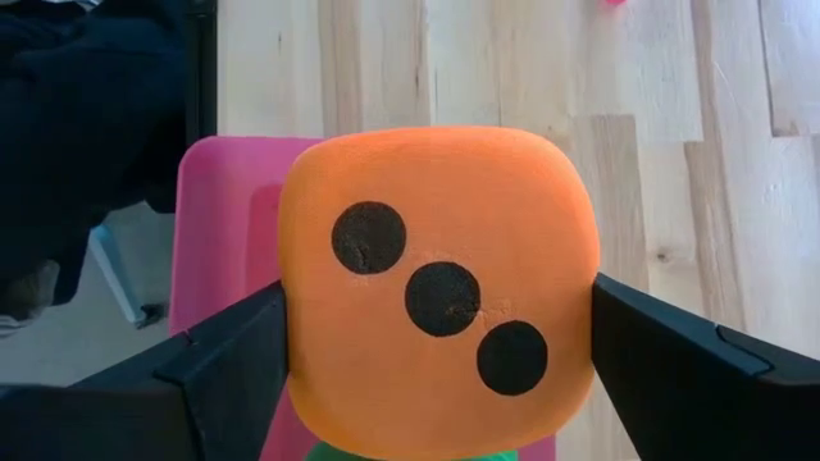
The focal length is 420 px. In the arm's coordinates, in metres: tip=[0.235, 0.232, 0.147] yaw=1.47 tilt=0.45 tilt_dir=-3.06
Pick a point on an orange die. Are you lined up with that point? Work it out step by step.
Orange die: pixel (440, 304)
Where the gripper would land: (448, 298)
Offset right in the picture ≈ -0.002 m
Offset up in the picture ≈ 0.001 m
Picture right, in the arm's axes = (cos(yaw), sin(yaw)) = (cos(1.47), sin(1.47)) = (0.101, 0.995)
Picture up, in the arm's axes = (-sin(yaw), cos(yaw)) = (-0.995, 0.101)
Move = offset right × picture right + offset up × picture up = -0.002 × (0.101, 0.995) + 0.001 × (-0.995, 0.101) = (-0.001, -0.002) m
New position = tip + move = (0.235, 0.232) + (-0.001, -0.002) = (0.234, 0.230) m
Distance to move = √((-0.001)² + (-0.002)²) = 0.002 m
Lined up (within 0.02 m)? 0.002 < 0.02, so yes
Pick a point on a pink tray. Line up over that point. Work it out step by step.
Pink tray: pixel (231, 231)
Where the gripper would land: (448, 298)
Offset right in the picture ≈ -0.126 m
Offset up in the picture ≈ 0.026 m
Picture right, in the arm's axes = (cos(yaw), sin(yaw)) = (cos(1.47), sin(1.47)) = (0.101, 0.995)
Picture up, in the arm's axes = (-sin(yaw), cos(yaw)) = (-0.995, 0.101)
Move = offset right × picture right + offset up × picture up = -0.126 × (0.101, 0.995) + 0.026 × (-0.995, 0.101) = (-0.039, -0.123) m
New position = tip + move = (0.235, 0.232) + (-0.039, -0.123) = (0.196, 0.109) m
Distance to move = √((-0.039)² + (-0.123)²) = 0.129 m
Already lined up (within 0.02 m)? 0.129 ≥ 0.02, so no
